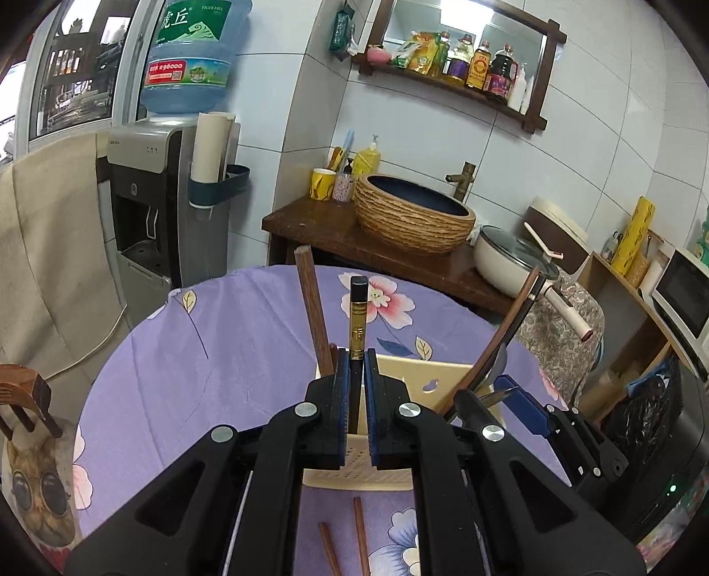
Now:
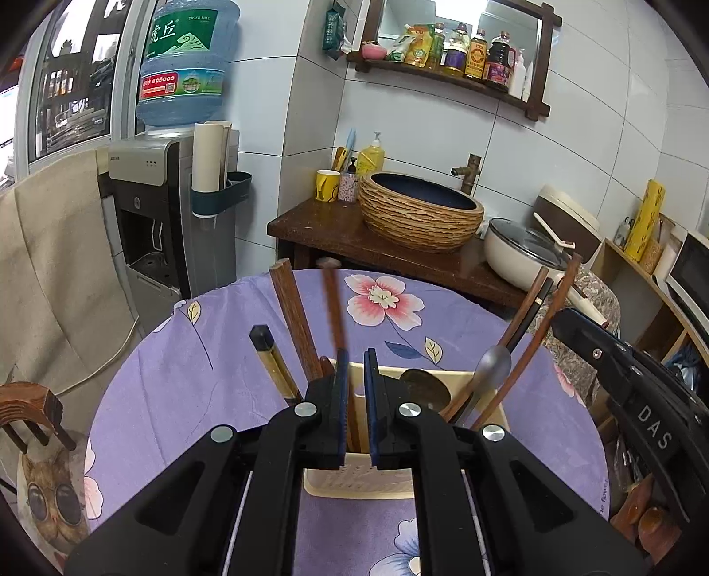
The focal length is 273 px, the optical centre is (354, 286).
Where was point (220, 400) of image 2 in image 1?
[215, 389]
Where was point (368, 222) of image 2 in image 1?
[361, 222]
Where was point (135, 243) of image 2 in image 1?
[128, 230]
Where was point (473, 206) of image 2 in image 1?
[465, 213]
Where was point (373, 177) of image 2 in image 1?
[369, 179]
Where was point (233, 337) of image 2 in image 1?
[228, 327]
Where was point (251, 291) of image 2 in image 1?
[247, 283]
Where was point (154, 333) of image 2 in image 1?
[149, 320]
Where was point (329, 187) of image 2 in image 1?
[324, 186]
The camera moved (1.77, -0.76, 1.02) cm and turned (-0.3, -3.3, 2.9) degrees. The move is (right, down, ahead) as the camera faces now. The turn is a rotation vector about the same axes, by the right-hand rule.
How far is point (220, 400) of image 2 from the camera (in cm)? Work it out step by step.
Match in image 1: (215, 389)
Lens distortion: too large to triangulate
Estimated depth ≈ 28.4 cm
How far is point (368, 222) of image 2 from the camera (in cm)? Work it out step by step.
Match in image 1: (361, 222)
Lens distortion: small
Corrected for the turn = (361, 222) rotated by (0.3, 3.3, -2.9) degrees = (373, 220)
Shift in x = 373 − 368 = 5 px, too small to triangulate
Estimated depth ≈ 77.2 cm
